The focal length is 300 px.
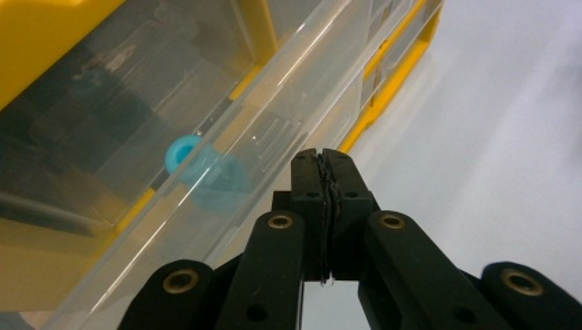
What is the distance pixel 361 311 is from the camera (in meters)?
0.302

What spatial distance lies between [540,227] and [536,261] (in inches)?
1.43

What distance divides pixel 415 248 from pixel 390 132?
1.073 ft

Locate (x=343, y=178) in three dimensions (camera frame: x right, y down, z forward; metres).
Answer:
(0.016, 0.004, 0.093)

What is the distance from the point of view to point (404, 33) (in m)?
0.285

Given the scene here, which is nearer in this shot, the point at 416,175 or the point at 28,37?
the point at 28,37

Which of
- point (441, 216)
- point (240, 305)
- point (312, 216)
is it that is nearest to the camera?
point (240, 305)

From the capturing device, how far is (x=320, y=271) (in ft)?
0.278

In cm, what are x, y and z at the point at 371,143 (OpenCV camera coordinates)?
(9.9, -2.7, 37.0)

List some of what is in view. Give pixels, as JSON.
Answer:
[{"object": "clear drawer", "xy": [227, 157]}]

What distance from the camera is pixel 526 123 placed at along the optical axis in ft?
1.149

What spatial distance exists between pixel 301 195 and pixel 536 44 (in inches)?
18.56

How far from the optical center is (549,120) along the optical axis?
0.348 metres

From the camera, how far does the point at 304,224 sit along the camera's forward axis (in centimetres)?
7.5

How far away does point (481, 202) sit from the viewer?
0.324m

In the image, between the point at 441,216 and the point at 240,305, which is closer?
the point at 240,305

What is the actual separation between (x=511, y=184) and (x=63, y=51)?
0.396m

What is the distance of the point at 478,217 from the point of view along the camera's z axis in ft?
1.045
